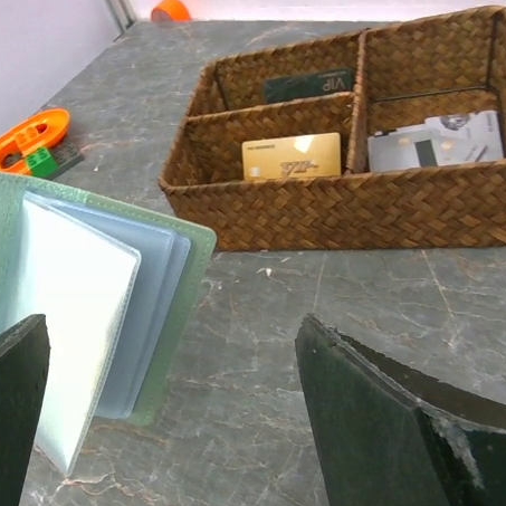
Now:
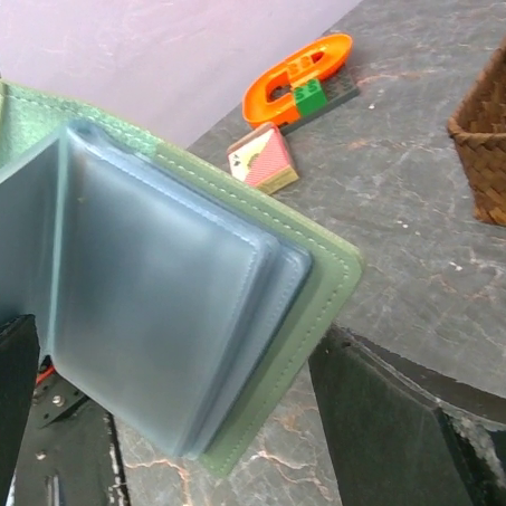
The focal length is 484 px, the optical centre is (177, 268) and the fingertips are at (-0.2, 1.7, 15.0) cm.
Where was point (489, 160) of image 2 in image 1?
[190, 204]
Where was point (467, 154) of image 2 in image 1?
[175, 202]
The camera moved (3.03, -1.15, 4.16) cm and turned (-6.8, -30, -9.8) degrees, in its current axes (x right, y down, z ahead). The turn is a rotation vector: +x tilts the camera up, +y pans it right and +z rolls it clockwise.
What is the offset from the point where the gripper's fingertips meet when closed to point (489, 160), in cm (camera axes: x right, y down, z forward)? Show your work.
Same point in image 1: (190, 204)
Lens distortion: small
With the camera's turn undone = (190, 204) rotated by (6.8, 30, 9.8) degrees = (497, 155)
Shift in x = 497 - 489 = 8 px, too small to triangulate
Estimated depth ≈ 28.1 cm
Right of the camera ≈ 18.3 cm
Down from the camera ≈ -6.4 cm
Offset = (right, down, depth) - fingertips = (18.3, -6.4, 28.1) - (-0.2, 1.7, 15.0) = (18.5, -8.1, 13.1) cm
Between the fingers? no
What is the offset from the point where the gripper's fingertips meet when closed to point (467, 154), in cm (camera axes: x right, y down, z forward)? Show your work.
Same point in image 1: (175, 202)
Lens distortion: small, but the parallax is too slight for a reliable depth
Estimated depth ≈ 29.0 cm
Right of the camera = (x - centre x) · depth / focal length = (467 - 177) · 29.0 / 484 = 17.4 cm
Down from the camera = (y - centre y) · depth / focal length = (154 - 268) · 29.0 / 484 = -6.8 cm
Offset = (right, down, depth) - fingertips = (17.4, -6.8, 29.0) - (-0.2, 1.7, 15.0) = (17.6, -8.5, 14.0) cm
Between the fingers? no
